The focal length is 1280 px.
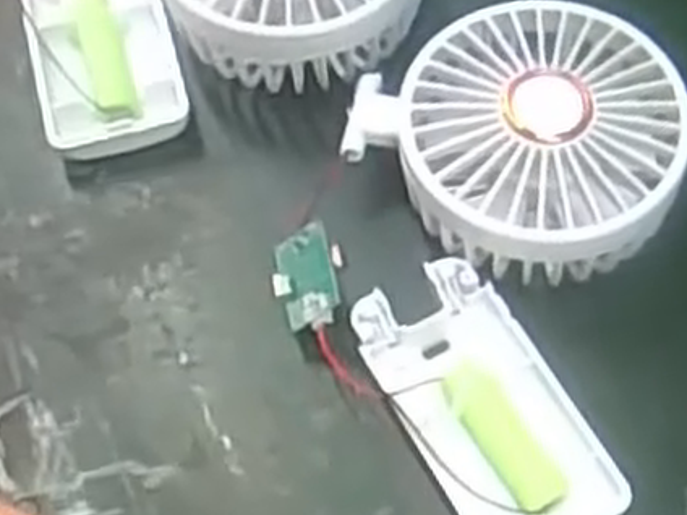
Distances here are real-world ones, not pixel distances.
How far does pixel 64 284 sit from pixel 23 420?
4.5 centimetres

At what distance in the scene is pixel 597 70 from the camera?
0.39m

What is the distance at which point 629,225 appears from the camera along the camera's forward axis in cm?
36.5

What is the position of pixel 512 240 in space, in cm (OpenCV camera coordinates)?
(4.9, -0.5, 36.4)

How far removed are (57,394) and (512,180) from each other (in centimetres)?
14.9

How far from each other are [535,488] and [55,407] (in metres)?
0.14

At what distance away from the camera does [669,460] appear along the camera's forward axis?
0.36m

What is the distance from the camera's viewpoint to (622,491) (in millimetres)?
349

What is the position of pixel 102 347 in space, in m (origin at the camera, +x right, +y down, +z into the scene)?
(-0.072, 0.027, 0.396)

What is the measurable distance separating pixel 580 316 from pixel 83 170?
16.8 centimetres

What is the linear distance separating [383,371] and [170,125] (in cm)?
11.1

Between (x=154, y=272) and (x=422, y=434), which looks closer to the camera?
(x=422, y=434)

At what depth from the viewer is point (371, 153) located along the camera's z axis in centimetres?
40.9

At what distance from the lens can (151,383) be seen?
1.278 feet

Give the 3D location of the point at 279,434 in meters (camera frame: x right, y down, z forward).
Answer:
(-0.018, 0.052, 0.378)

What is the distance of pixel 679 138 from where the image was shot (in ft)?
1.23

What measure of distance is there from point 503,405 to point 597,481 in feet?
0.12

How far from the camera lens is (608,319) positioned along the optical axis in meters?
0.39

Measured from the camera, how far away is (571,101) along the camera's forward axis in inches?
14.90
